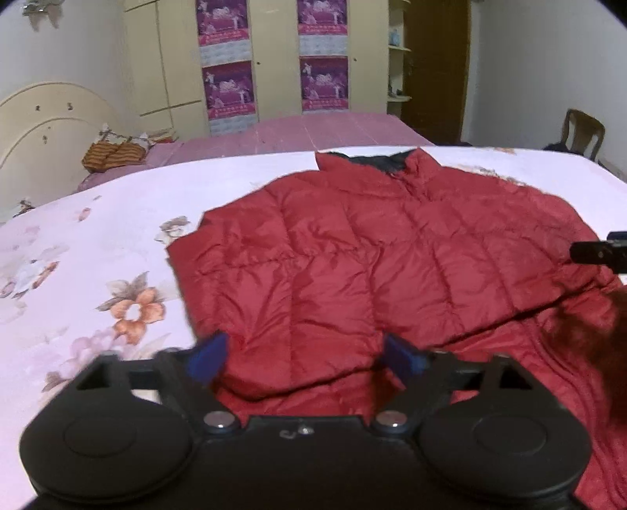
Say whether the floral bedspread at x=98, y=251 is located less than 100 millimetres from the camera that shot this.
no
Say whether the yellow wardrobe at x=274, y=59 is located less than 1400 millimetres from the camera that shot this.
no
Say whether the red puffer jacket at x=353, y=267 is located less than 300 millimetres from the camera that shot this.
yes
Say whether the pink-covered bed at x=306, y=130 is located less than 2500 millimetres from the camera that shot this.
yes
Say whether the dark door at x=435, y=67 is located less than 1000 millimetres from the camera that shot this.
no
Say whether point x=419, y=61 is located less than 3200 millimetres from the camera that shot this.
yes
